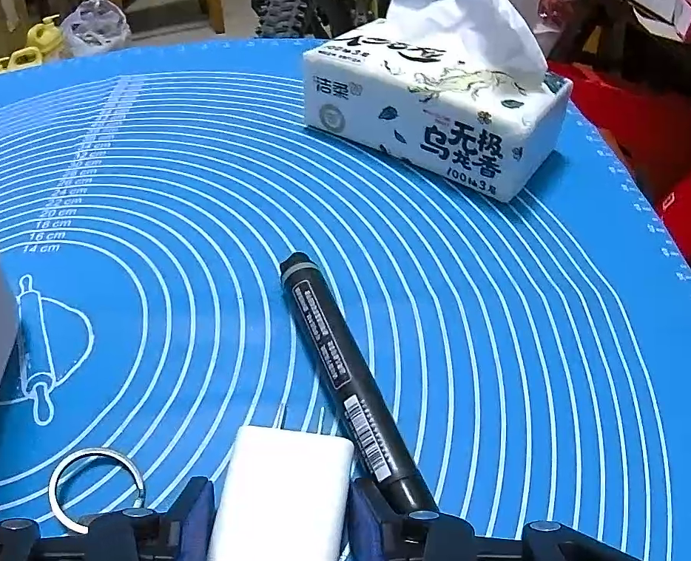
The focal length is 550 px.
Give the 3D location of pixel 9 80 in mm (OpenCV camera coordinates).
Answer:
(-296, -196, 417)

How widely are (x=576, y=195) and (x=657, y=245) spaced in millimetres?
54

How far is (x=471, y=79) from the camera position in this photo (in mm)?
270

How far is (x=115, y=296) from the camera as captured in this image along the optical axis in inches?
8.82

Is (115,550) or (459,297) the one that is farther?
(459,297)

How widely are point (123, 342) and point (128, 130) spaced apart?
185mm

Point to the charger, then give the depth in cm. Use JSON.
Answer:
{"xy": [282, 515], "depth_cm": 13.6}

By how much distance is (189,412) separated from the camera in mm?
184

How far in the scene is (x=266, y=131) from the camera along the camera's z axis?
12.92 inches

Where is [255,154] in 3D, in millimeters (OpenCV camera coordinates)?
(-50, -73, 308)

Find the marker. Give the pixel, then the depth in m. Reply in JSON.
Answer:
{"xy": [346, 367], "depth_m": 0.184}

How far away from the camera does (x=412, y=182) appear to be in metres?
0.29

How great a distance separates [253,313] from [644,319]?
0.18 meters

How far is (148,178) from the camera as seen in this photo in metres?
0.29

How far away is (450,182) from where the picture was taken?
0.29 meters

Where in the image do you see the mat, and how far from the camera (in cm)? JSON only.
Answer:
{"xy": [509, 319], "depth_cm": 22.3}

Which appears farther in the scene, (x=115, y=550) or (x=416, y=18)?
(x=416, y=18)

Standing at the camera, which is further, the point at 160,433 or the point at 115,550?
the point at 160,433

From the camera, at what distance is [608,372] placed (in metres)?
0.21

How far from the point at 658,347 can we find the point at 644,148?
759mm
